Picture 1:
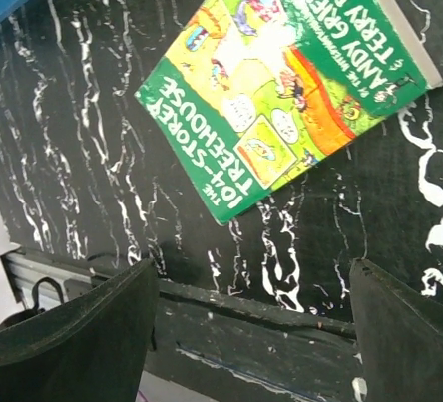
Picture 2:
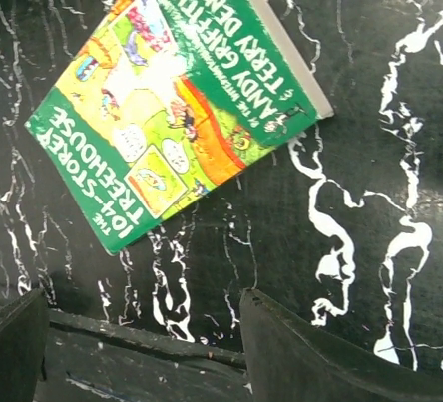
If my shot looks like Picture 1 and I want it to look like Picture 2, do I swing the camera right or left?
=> right
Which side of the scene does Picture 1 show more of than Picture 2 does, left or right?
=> left
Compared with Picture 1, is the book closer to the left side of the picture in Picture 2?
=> yes
